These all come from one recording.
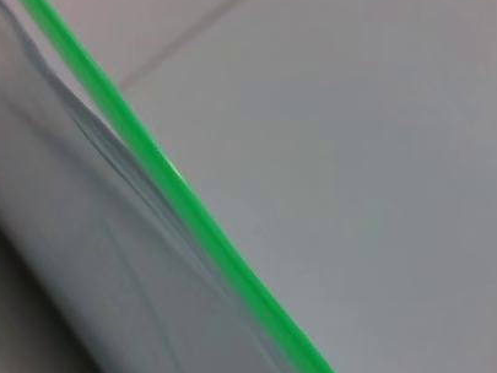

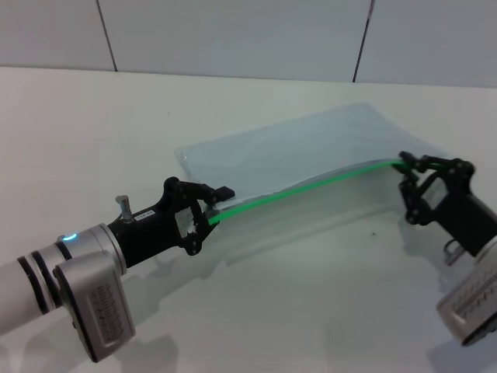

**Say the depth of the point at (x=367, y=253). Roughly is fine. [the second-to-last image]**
470 millimeters

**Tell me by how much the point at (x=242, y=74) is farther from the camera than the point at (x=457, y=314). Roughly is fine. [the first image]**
99 millimeters

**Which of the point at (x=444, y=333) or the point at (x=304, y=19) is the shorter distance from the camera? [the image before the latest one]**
the point at (x=444, y=333)

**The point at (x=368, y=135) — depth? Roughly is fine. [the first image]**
491 millimeters

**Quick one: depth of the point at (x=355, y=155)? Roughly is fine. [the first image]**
491 millimeters

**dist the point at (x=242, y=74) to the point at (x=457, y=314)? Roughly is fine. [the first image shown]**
226 millimeters

